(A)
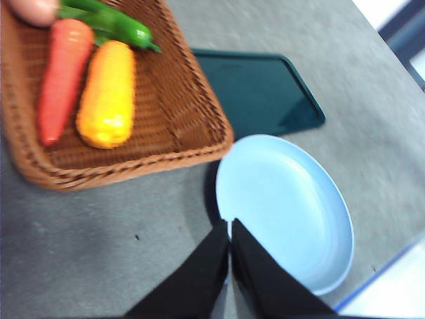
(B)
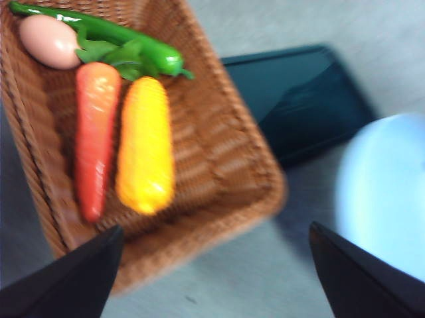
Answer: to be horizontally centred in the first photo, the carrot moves right.
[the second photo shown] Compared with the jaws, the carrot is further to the left in the image.
